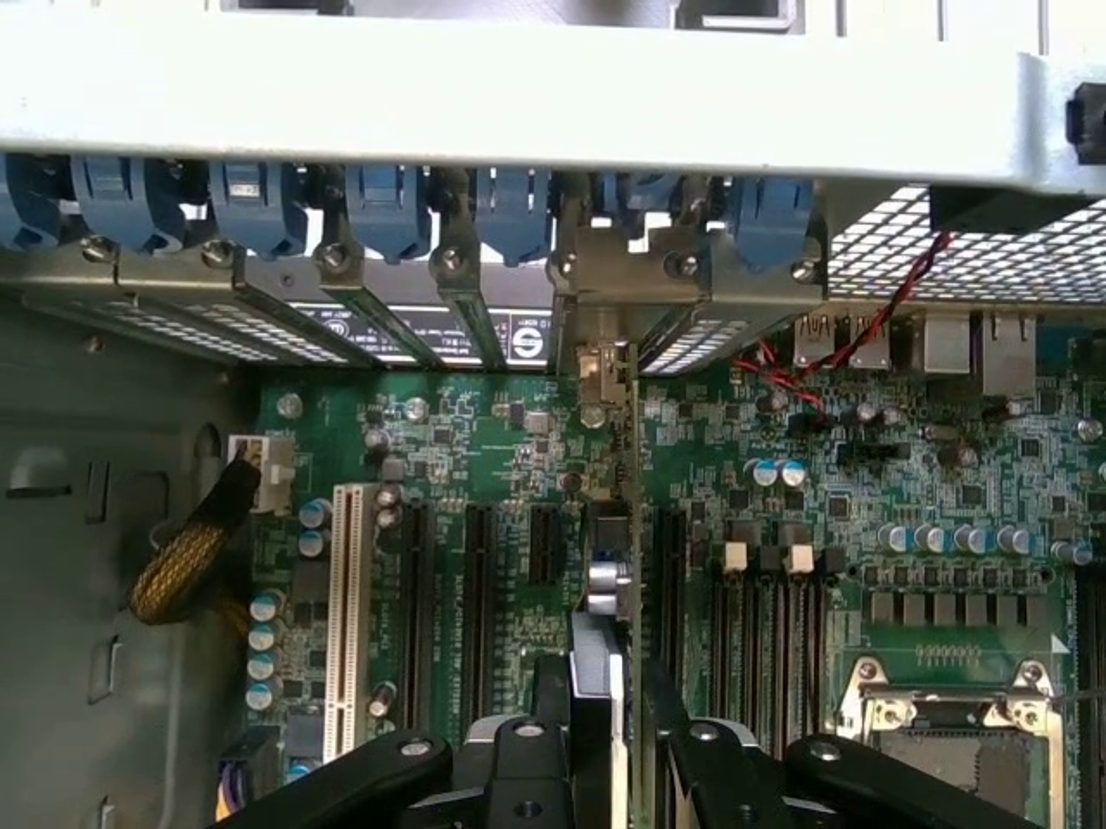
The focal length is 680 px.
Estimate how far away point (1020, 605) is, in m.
0.223
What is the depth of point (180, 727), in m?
0.192
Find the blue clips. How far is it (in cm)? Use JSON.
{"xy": [515, 199], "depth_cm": 10.3}
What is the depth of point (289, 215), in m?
0.107
